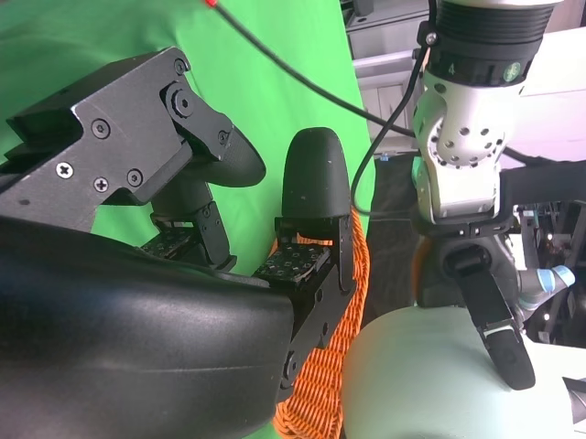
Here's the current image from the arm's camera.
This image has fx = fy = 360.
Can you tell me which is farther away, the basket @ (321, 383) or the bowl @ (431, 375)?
basket
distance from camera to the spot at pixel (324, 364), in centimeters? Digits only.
45.0
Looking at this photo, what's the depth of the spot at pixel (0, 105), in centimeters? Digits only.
17.7
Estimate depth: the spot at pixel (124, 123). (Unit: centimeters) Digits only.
9.6
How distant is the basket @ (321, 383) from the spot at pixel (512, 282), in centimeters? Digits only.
26.0
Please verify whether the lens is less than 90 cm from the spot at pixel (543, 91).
no
